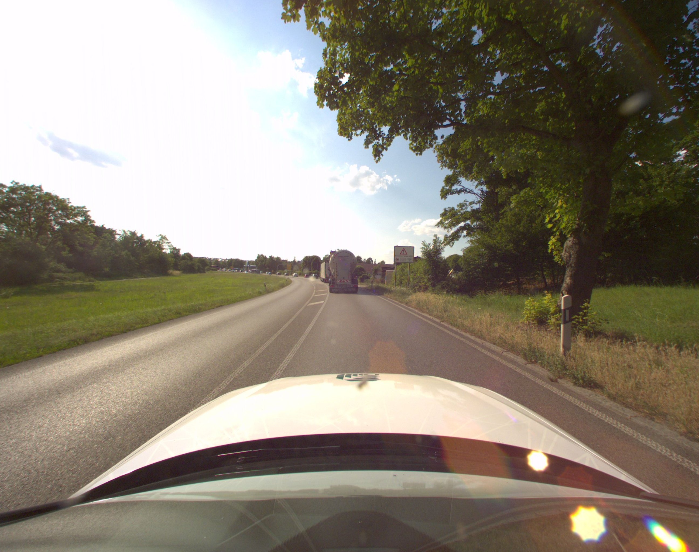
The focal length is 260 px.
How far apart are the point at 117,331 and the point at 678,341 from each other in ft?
43.5

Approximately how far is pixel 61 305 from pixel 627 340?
94.9 ft

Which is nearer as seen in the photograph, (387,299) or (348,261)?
(387,299)

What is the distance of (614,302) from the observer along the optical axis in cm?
939

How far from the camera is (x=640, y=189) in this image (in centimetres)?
1386

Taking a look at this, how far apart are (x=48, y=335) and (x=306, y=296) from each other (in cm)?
1366

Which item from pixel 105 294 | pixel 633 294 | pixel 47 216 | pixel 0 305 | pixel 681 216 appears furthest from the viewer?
pixel 47 216

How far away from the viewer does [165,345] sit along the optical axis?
5.91 m

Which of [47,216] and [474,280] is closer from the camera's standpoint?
[474,280]

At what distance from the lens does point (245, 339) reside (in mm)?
6406

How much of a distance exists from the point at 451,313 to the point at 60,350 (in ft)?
33.4

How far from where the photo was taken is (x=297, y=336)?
6.64 m

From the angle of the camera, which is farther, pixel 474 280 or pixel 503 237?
pixel 474 280

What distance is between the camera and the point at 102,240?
6130 centimetres

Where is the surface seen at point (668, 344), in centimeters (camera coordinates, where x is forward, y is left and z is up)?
(498, -598, -130)

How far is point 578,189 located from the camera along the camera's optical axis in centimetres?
592

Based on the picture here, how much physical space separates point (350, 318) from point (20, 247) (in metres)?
51.7

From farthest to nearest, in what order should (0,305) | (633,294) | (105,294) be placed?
(105,294), (0,305), (633,294)

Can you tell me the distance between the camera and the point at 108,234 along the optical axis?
6159cm

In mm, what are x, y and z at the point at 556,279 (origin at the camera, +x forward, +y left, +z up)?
(16277, -12572, -301)

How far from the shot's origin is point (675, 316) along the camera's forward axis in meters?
6.72

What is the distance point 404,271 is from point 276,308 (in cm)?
1667

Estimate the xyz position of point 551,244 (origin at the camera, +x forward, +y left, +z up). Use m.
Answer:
(6.07, -4.57, 0.69)
